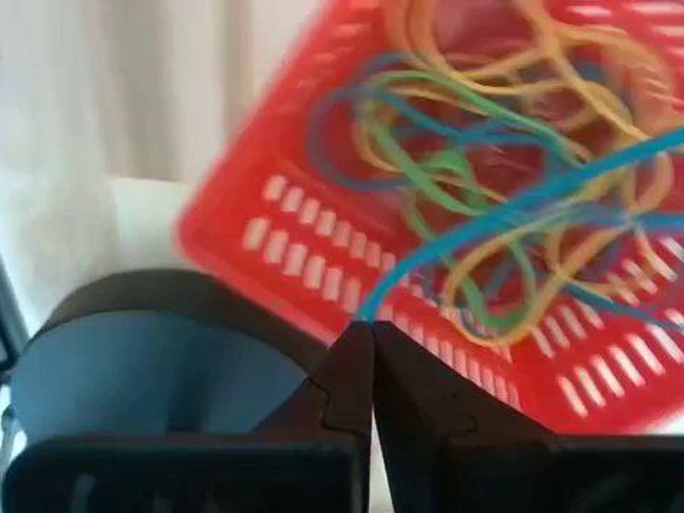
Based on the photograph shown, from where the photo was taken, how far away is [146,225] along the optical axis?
0.592ft

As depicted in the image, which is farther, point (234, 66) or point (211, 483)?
point (234, 66)

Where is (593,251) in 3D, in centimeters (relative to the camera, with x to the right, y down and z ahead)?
(8.3, -0.2, 15.6)

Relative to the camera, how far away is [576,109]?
0.446 ft

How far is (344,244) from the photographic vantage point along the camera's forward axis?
15.5cm

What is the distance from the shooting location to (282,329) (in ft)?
0.614

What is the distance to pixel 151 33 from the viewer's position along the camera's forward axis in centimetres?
14.2

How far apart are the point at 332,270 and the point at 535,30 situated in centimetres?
8.8

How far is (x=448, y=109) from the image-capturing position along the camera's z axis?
0.451 ft

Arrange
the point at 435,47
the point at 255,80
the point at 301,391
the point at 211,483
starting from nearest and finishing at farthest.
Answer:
the point at 211,483 < the point at 301,391 < the point at 435,47 < the point at 255,80

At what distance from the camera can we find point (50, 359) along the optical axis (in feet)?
0.608

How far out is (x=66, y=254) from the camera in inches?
7.45

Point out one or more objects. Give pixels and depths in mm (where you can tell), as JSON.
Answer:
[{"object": "blue band", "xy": [539, 187]}, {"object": "bin", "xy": [298, 201], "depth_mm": 153}]

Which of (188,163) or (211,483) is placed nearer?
(211,483)

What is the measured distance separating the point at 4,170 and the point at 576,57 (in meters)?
0.197

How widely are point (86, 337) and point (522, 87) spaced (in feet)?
0.581

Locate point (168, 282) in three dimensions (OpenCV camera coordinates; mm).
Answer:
(-70, 11, 184)

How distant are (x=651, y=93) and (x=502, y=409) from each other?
0.375 ft
